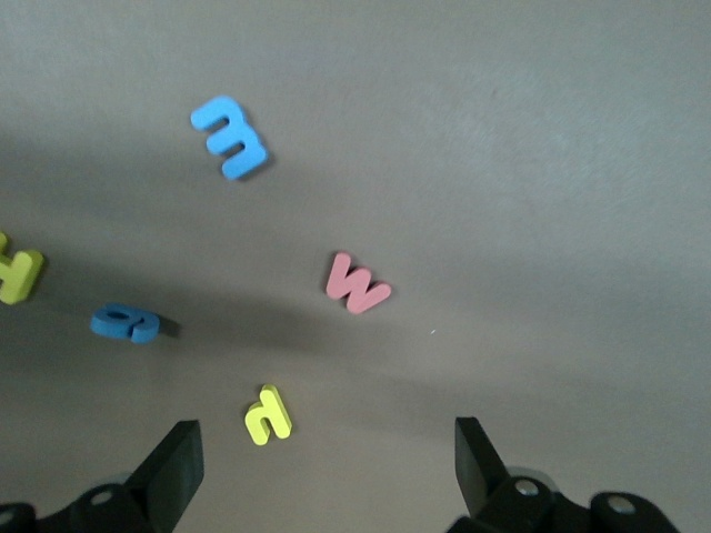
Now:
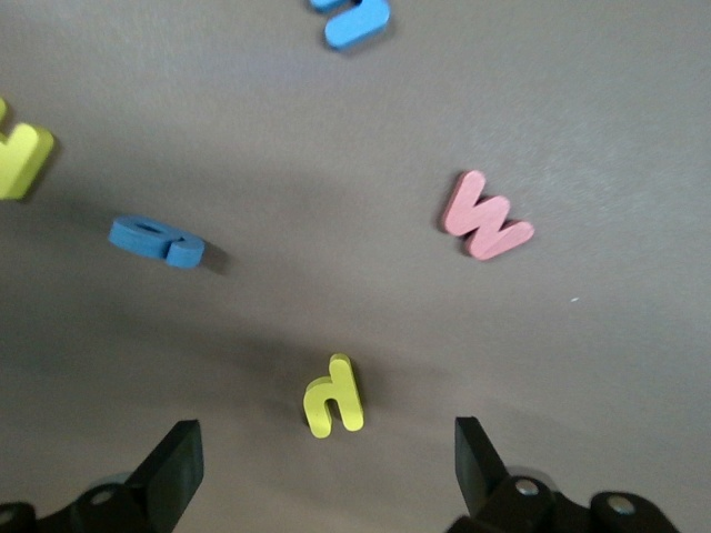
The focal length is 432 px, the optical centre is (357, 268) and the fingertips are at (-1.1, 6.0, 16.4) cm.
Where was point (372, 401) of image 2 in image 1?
[295, 414]
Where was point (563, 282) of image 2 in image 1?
[422, 320]
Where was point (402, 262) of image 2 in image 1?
[302, 318]
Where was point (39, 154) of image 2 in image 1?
[34, 269]
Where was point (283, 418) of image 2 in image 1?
[232, 435]
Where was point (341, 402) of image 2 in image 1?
[272, 418]
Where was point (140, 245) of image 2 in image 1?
[113, 332]
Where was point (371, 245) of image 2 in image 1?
[278, 309]
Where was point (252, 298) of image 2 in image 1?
[198, 351]
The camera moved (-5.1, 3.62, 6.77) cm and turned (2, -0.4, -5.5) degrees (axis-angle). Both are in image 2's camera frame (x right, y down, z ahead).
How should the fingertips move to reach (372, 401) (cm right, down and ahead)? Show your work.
Same point in image 1: (295, 414)
Lens distortion: small
Corrected for the turn = (295, 414) rotated by (-2, 0.4, 5.5) degrees = (283, 424)
Disparity in x = 283 − 372 = -89 px
Pixels from centre = 283 − 357 = -74 px
Depth = (focal length × move right − pixels from centre × move ahead) / disparity = (432 × (-5.1) − (-74) × 6.77) / (-89) = (-2203.2 − (-500.98)) / (-89) = -1702.22 / (-89) = 19.1 cm
Right of the camera = (x − centre x) × depth / focal length = (372 − 357) × 19.1 / 432 = 0.7 cm
Down from the camera = (y − centre y) × depth / focal length = (401 − 268) × 19.1 / 432 = 5.9 cm
From the fingertips = (right, down, depth) − fingertips = (0.7, 5.9, 19.1) − (-1.1, 6.0, 16.4) = (1.8, -0.1, 2.7) cm
Would closing now pinch that exact spot? no
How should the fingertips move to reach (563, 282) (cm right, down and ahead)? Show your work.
Same point in image 1: (422, 320)
Lens distortion: small
Corrected for the turn = (422, 320) rotated by (-2, 0.4, 5.5) degrees = (419, 342)
Disparity in x = 419 − 563 = -144 px
Pixels from centre = 419 − 357 = 62 px
Depth = (focal length × move right − pixels from centre × move ahead) / disparity = (432 × (-5.1) − 62 × 6.77) / (-144) = (-2203.2 − 419.74) / (-144) = -2622.94 / (-144) = 18.2 cm
Right of the camera = (x − centre x) × depth / focal length = (563 − 357) × 18.2 / 432 = 8.7 cm
Down from the camera = (y − centre y) × depth / focal length = (282 − 268) × 18.2 / 432 = 0.6 cm
From the fingertips = (right, down, depth) − fingertips = (8.7, 0.6, 18.2) − (-1.1, 6.0, 16.4) = (9.8, -5.4, 1.8) cm
Would closing now pinch that exact spot? no
